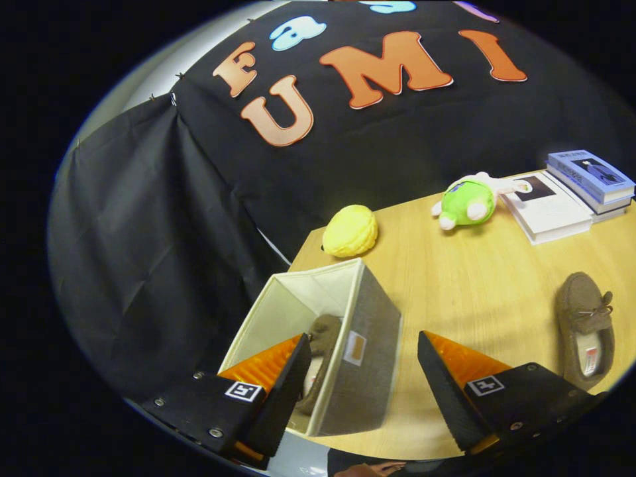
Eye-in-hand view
### Which sits further from the lens, the spot at pixel <198, 277> or the yellow plush at pixel <350, 230>? Tell me briefly.
The farther one is the spot at pixel <198, 277>.

### Measure how far the green plush toy at pixel <469, 202> and the spot at pixel <489, 352> are from each other. Tell me briefly.
Somewhere around 32.2 centimetres.

### is the camera less than 64 centimetres away from the wooden table at pixel <481, 278>
Yep.

### Is the open grey fabric storage box at pixel <366, 345> nearer to the camera than the green plush toy at pixel <469, 202>, or the other way round? Tell me briefly.
Looks like the open grey fabric storage box.

### Which of the spot at pixel <403, 283> and the spot at pixel <220, 121> is at the greater distance from the camera? Tell me briefly.
I think the spot at pixel <220, 121>.

